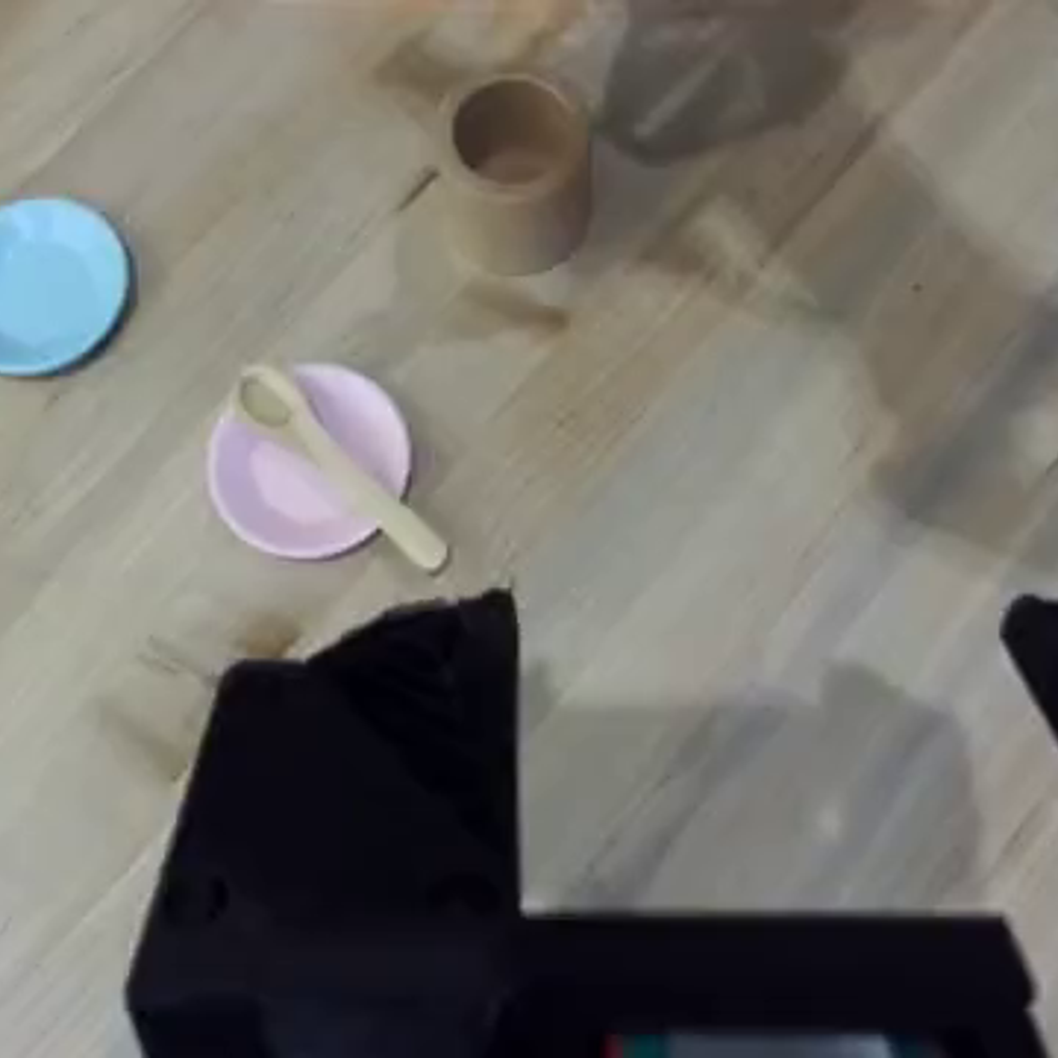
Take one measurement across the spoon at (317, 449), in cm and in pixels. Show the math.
Real span ≈ 11.2 cm
Opposite edges: (242, 374), (437, 570)
Span in pixels = sqrt((437 - 242)^2 + (570 - 374)^2) = 276 px
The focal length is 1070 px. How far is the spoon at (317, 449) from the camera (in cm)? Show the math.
Distance from the camera = focal length * real span / span in pixels = 1070 * 11.2 / 276 = 43.4 cm
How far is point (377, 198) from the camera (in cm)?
45.5
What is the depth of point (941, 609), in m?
0.405
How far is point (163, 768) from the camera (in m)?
0.401
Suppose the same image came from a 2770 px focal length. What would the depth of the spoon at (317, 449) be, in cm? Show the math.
Distance from the camera = focal length * real span / span in pixels = 2770 * 11.2 / 276 = 112.4 cm
